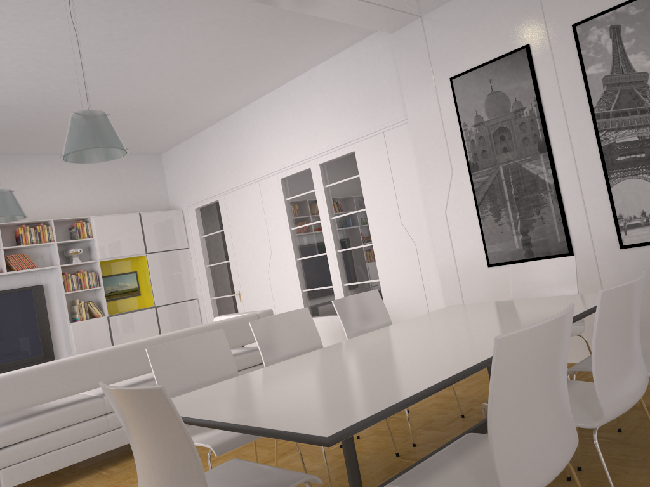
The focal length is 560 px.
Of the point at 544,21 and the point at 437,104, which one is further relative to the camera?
the point at 437,104

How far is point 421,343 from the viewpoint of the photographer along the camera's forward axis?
2.72 metres

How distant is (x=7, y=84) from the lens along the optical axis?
557 cm

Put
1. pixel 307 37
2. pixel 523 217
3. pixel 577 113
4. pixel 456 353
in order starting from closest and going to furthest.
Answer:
pixel 456 353
pixel 577 113
pixel 523 217
pixel 307 37

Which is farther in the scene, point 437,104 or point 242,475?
point 437,104

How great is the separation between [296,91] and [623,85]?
386 centimetres

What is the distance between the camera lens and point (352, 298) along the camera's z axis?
4.02 m

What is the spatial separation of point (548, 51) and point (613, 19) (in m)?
0.52

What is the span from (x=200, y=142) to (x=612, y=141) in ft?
19.8

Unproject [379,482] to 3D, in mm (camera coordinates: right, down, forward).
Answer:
(287, 1324, 2972)

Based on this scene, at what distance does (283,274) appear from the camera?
295 inches

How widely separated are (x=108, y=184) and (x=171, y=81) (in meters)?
3.17

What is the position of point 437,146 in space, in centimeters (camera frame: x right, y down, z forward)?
(108, -82, 538)

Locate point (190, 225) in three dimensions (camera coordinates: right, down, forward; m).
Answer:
(-2.15, -0.10, 9.02)

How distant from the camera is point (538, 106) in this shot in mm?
4631

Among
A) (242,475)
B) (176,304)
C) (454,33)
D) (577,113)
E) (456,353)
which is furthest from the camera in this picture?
(176,304)

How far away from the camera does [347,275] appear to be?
22.0 ft

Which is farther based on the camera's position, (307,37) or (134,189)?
(134,189)

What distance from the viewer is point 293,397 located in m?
2.08

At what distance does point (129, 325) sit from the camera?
8.28 m

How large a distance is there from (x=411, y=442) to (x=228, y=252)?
5.33 meters

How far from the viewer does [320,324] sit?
23.2 feet

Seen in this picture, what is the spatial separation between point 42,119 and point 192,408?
18.8 ft
